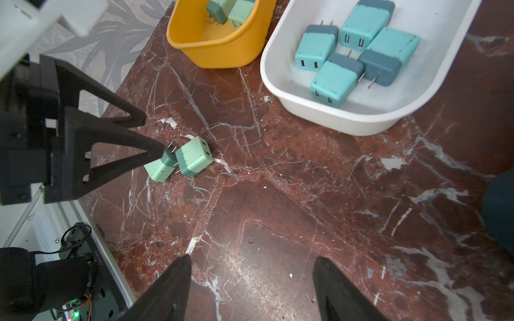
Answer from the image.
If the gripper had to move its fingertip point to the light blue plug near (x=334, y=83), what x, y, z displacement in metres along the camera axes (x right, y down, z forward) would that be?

0.095, -0.135, 0.111

